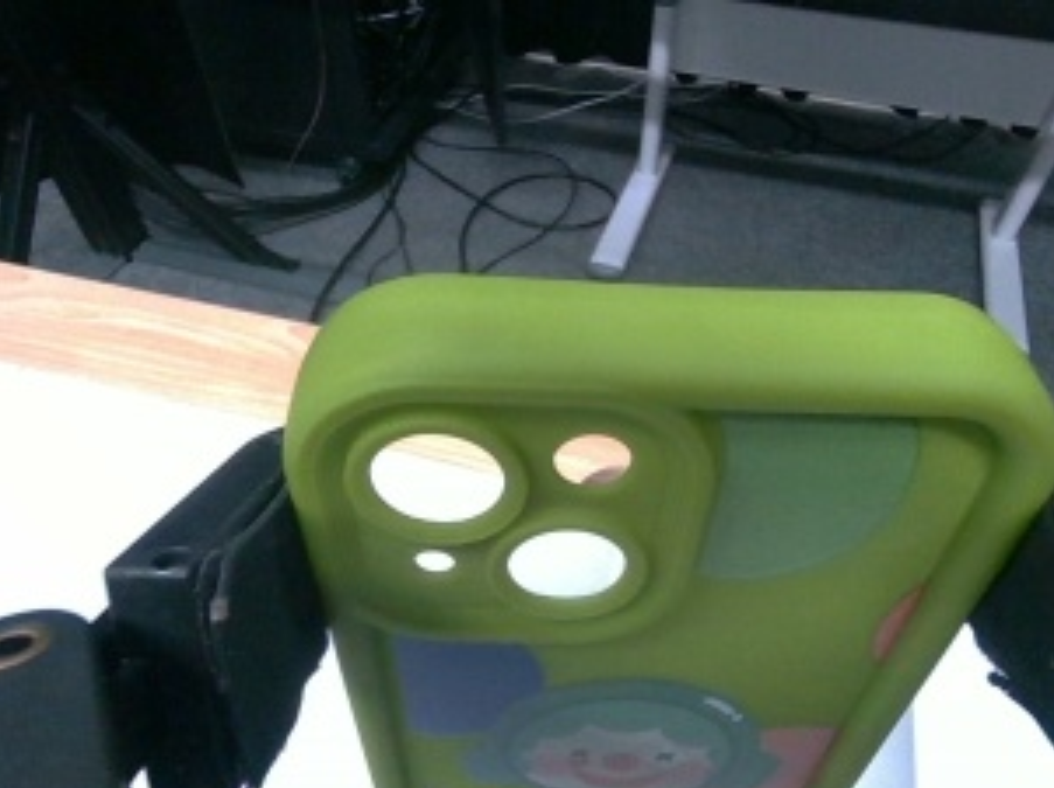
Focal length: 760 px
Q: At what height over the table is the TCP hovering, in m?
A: About 0.220 m.
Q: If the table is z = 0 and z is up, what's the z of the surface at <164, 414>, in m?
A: About 0.000 m.
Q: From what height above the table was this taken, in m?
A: About 0.309 m.
